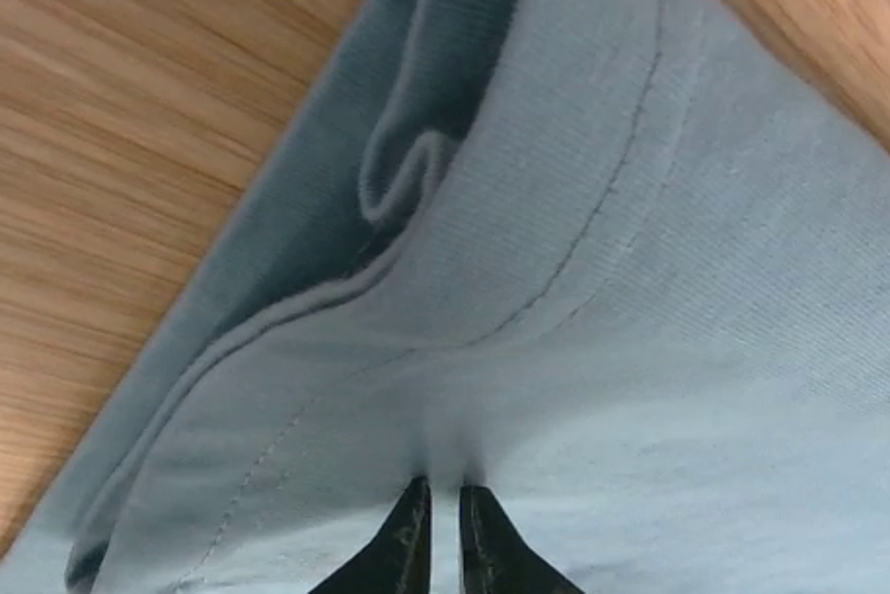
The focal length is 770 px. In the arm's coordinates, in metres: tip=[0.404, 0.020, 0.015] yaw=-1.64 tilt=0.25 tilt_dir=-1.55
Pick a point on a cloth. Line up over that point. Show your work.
Cloth: pixel (694, 254)
Going straight down, the gripper lands at: (446, 487)
Gap right in the picture ~ 0.031 m
Gap up in the picture ~ 0.061 m
Picture right, in the arm's axes = (cos(yaw), sin(yaw)) = (cos(-1.64), sin(-1.64)) = (-0.069, -0.998)
Picture up, in the arm's axes = (-sin(yaw), cos(yaw)) = (0.998, -0.069)
Move = gap right * picture right + gap up * picture up = 0.031 * (-0.069, -0.998) + 0.061 * (0.998, -0.069) = (0.059, -0.035) m
New position = tip + move = (0.404, 0.020) + (0.059, -0.035) = (0.463, -0.015) m
Length of the move = sqrt(0.059**2 + (-0.035)**2) = 0.069 m
Lined up to begin with (within 0.02 m)? 0.069 >= 0.02, so no
